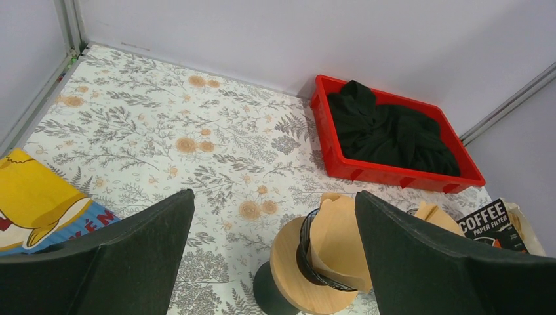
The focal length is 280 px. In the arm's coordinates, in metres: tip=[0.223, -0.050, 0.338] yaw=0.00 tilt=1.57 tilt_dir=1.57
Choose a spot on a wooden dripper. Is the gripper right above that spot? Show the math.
Wooden dripper: at (289, 269)
Spot straight below the gripper: below the image
Offset right in the image ≈ 0.077 m
Offset up in the image ≈ 0.031 m
Image right, in the arm's axes = (cos(yaw), sin(yaw)) = (cos(0.00), sin(0.00)) = (1.000, 0.000)
Image up, in the arm's axes = (-sin(yaw), cos(yaw)) = (0.000, 1.000)
Move = offset right × image right + offset up × image up = 0.077 × (1.000, 0.000) + 0.031 × (0.000, 1.000) = (0.077, 0.031) m
Goal = tip + move = (0.223, -0.050) + (0.077, 0.031) = (0.300, -0.019) m
Length of the move = √(0.077² + 0.031²) = 0.083 m
Lined up (within 0.02 m)? 0.083 ≥ 0.02, so no
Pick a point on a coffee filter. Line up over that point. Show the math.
Coffee filter: at (337, 239)
Spot straight below the gripper: below the image
Offset right in the image ≈ 0.099 m
Offset up in the image ≈ 0.037 m
Image right, in the arm's axes = (cos(yaw), sin(yaw)) = (cos(0.00), sin(0.00)) = (1.000, 0.000)
Image up, in the arm's axes = (-sin(yaw), cos(yaw)) = (0.000, 1.000)
Move = offset right × image right + offset up × image up = 0.099 × (1.000, 0.000) + 0.037 × (0.000, 1.000) = (0.099, 0.037) m
Goal = tip + move = (0.223, -0.050) + (0.099, 0.037) = (0.322, -0.013) m
Length of the move = √(0.099² + 0.037²) = 0.106 m
Lined up to begin with (within 0.02 m)? 0.106 ≥ 0.02, so no
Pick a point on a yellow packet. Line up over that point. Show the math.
Yellow packet: at (33, 197)
Spot straight below the gripper: below the image
Offset right in the image ≈ -0.254 m
Offset up in the image ≈ 0.123 m
Image right, in the arm's axes = (cos(yaw), sin(yaw)) = (cos(0.00), sin(0.00)) = (1.000, 0.000)
Image up, in the arm's axes = (-sin(yaw), cos(yaw)) = (0.000, 1.000)
Move = offset right × image right + offset up × image up = -0.254 × (1.000, 0.000) + 0.123 × (0.000, 1.000) = (-0.254, 0.123) m
Goal = tip + move = (0.223, -0.050) + (-0.254, 0.123) = (-0.031, 0.073) m
Length of the move = √((-0.254)² + 0.123²) = 0.282 m
Lined up to begin with (within 0.02 m)? 0.282 ≥ 0.02, so no
